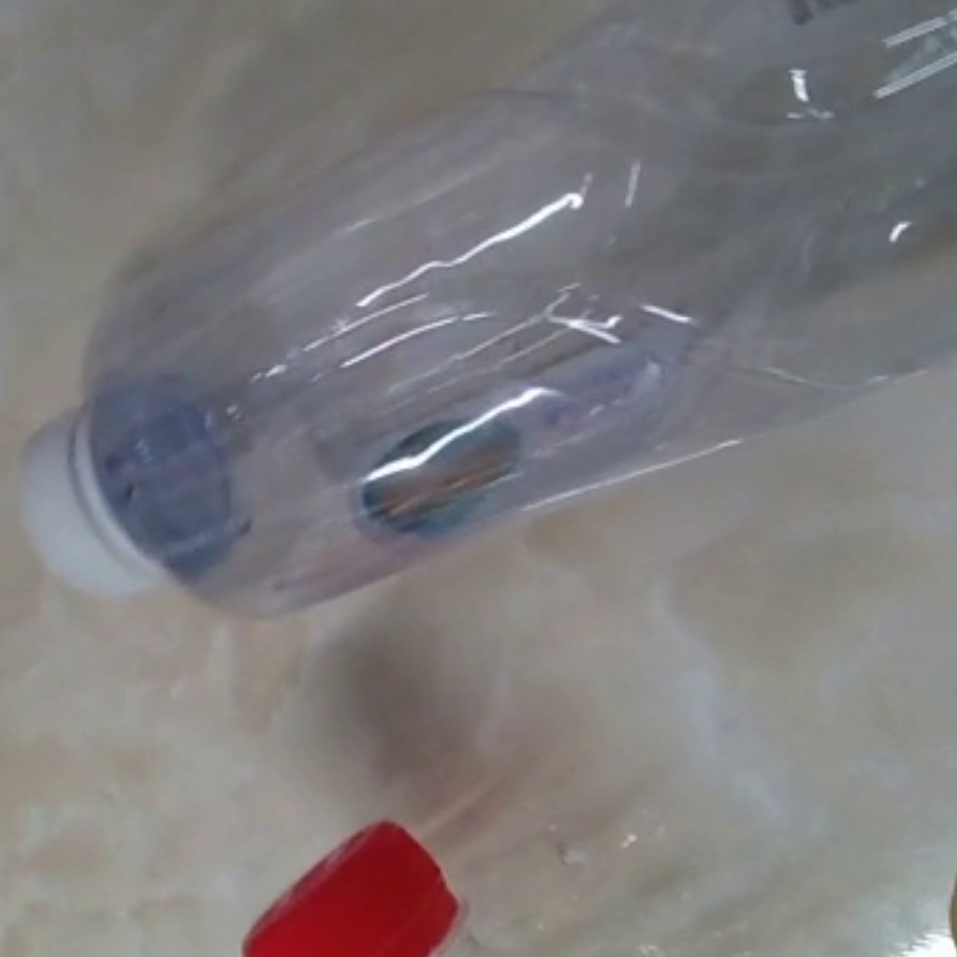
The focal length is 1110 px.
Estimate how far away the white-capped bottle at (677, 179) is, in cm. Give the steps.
Actual size ≈ 6.7 cm
Endpoints: (612, 10), (774, 429)
Apparent size = √((774 − 612)² + (429 − 10)²) = 449 px
Depth = focal length × actual size / apparent size = 1110 × 6.7 / 449 = 16.6 cm
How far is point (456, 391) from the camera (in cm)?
18.4
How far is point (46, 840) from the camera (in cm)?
23.9
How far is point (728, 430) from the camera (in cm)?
16.8
